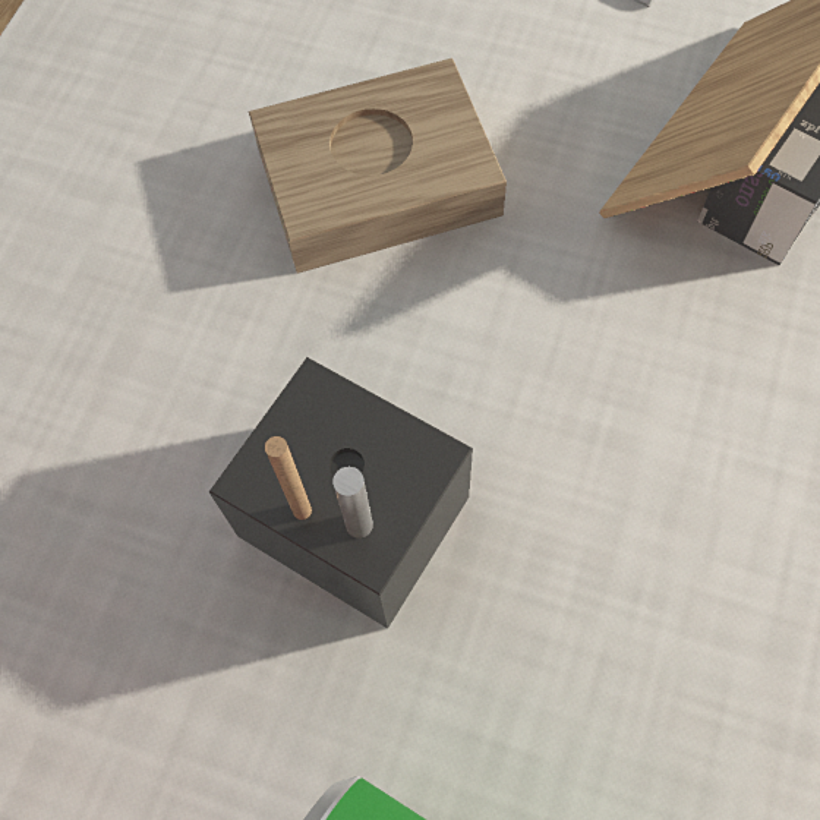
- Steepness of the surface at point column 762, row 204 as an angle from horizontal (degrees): 90 degrees
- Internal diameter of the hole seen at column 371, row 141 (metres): 0.032 meters
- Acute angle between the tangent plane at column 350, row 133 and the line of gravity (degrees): 90 degrees
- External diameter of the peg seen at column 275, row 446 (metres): 0.006 meters
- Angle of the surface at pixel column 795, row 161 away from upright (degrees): 90 degrees
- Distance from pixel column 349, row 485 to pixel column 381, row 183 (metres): 0.155 meters
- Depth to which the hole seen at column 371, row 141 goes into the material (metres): 0.003 meters
